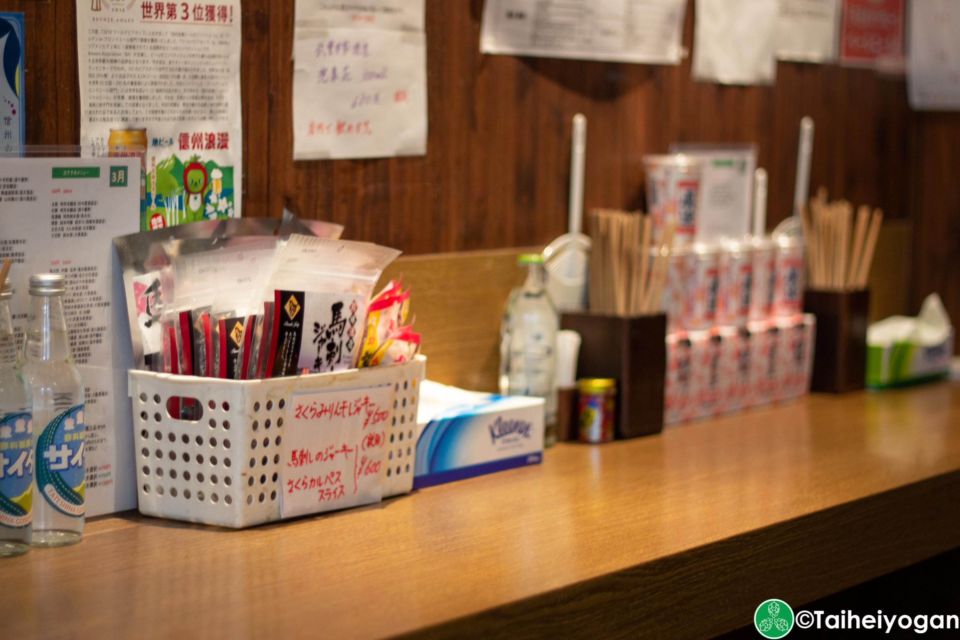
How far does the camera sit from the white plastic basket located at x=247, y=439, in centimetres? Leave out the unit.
133
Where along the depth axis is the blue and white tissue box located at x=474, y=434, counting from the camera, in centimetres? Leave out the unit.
154
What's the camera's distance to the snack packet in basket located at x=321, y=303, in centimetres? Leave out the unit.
137
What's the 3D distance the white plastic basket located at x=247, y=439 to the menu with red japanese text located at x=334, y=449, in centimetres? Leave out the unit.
10
